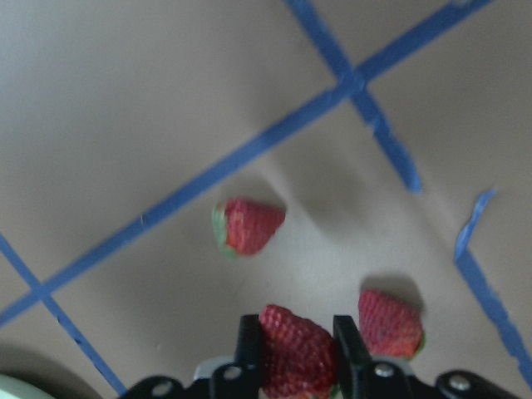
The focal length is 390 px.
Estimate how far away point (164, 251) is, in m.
0.227
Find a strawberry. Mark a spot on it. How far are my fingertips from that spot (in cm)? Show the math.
Where the fingertips would meet: pixel (296, 339), depth ~ 16.0 cm
Strawberry: pixel (295, 352), depth ~ 14.1 cm
Forward = object depth - fingertip depth = 14.1 - 16.0 = -1.9 cm
Right of the fingertips ~ -0.2 cm
Down from the fingertips ~ -0.2 cm
Distance = sqrt(forward**2 + right**2 + down**2) = sqrt((-1.9)**2 + (-0.2)**2 + (-0.2)**2) = 1.9 cm
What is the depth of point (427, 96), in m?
0.175
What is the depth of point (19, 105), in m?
0.218
